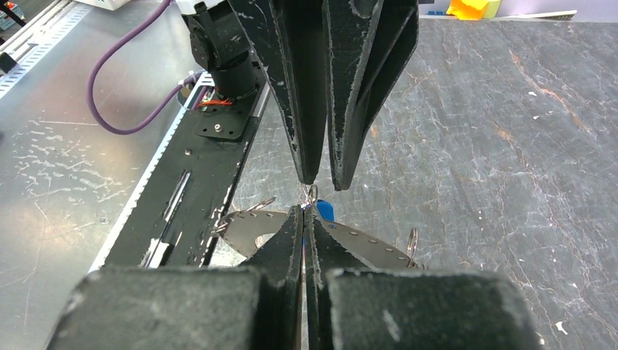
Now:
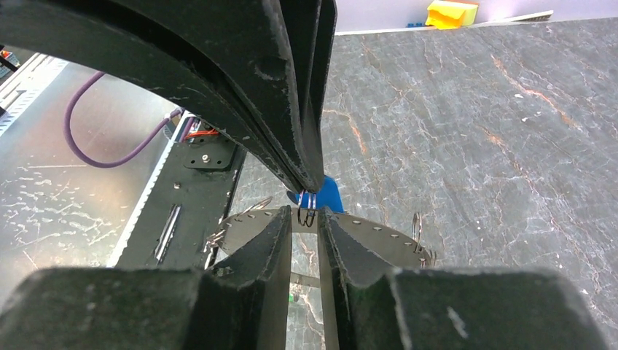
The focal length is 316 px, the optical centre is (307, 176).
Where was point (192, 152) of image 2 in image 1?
[204, 120]
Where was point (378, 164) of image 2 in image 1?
[388, 148]
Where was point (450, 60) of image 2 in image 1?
[468, 52]
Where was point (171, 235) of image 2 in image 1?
[180, 200]
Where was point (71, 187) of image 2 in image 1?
[82, 145]
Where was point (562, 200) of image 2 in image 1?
[563, 199]
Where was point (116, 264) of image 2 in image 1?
[126, 222]
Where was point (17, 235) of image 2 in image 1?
[28, 187]
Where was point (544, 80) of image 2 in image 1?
[560, 80]
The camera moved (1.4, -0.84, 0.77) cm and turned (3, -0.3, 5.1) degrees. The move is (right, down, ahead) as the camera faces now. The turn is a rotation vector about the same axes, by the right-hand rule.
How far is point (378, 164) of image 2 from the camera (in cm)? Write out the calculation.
In image 1: (388, 148)
Lens distortion: small
Without the rotation = (388, 148) rotated by (-3, 0.3, -5.1) degrees = (387, 157)
Shift in x = 387 − 378 = 9 px, too small to triangulate
Depth by eye ≈ 40.8 cm
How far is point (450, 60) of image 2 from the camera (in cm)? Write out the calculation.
In image 1: (468, 52)
Lens distortion: small
Without the rotation = (468, 52) rotated by (-3, 0.3, -5.1) degrees = (456, 57)
Shift in x = 456 − 450 = 6 px, too small to triangulate
Depth by eye ≈ 50.8 cm
